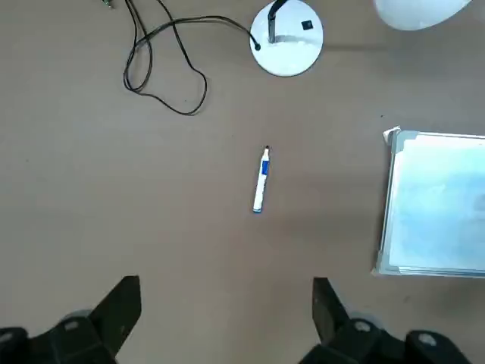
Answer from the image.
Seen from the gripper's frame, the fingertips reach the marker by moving 34 mm right, 9 mm up and 443 mm forward.
